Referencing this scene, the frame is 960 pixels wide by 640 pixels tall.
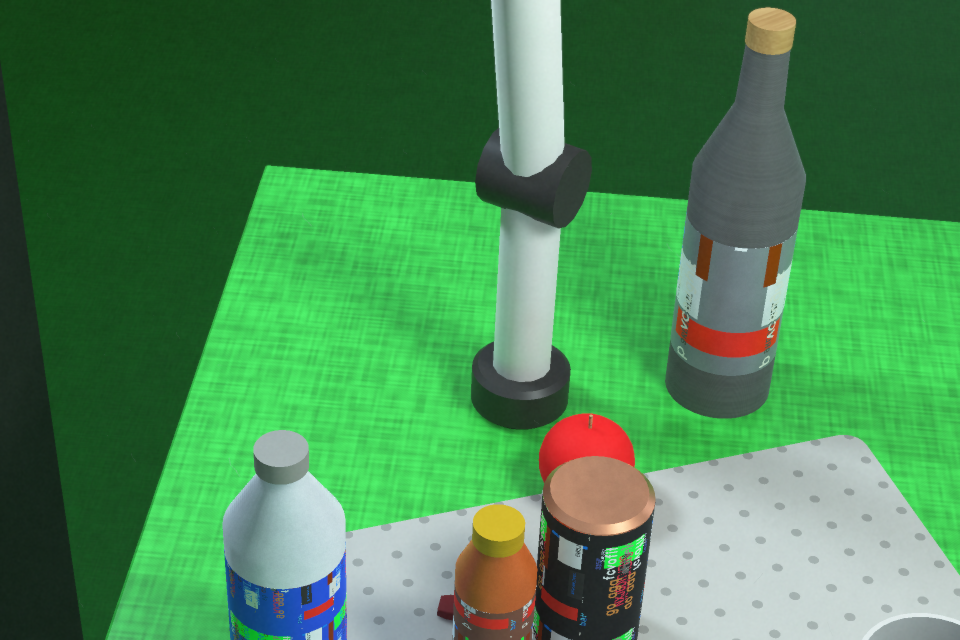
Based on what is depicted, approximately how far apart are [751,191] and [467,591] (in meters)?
0.333

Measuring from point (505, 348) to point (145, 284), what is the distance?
1.565m

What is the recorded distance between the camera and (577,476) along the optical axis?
1079mm

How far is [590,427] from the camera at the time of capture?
3.959 feet

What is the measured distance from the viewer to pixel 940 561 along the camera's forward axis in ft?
3.956

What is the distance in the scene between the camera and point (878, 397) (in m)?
1.337

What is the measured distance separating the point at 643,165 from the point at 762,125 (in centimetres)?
187.2

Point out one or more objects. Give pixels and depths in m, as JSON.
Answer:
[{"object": "bottle", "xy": [495, 579], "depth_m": 1.047}]

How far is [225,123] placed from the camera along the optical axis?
310.5cm

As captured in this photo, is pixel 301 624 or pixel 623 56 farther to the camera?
pixel 623 56

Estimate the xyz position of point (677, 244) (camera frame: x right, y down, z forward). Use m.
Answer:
(0.159, -0.061, 1.478)

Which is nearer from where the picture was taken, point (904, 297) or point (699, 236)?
point (699, 236)

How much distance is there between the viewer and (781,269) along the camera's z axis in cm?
124.3

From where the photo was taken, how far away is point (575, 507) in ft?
3.471

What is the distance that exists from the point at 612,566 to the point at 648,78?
229.3 cm

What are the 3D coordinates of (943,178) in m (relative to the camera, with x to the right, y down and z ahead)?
(0.771, -0.235, 3.051)

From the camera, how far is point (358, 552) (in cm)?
119.3
